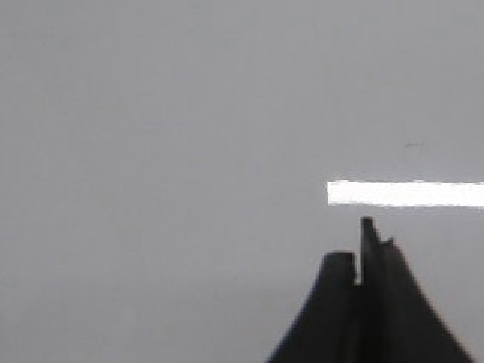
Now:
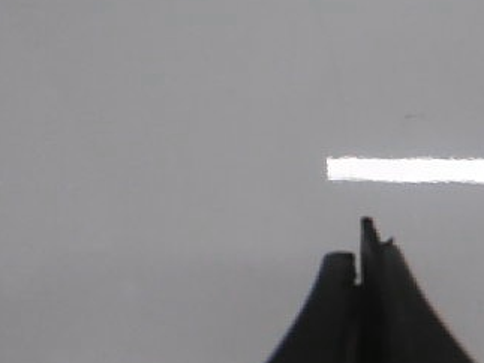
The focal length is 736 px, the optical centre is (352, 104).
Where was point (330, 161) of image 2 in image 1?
[329, 185]
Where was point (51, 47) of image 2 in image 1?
[53, 68]
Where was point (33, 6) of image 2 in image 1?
[36, 27]
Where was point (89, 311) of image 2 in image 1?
[85, 334]
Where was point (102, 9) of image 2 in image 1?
[105, 31]
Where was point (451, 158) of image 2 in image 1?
[451, 182]
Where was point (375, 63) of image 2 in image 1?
[376, 87]
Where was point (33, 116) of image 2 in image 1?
[33, 137]
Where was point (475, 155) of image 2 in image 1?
[475, 179]
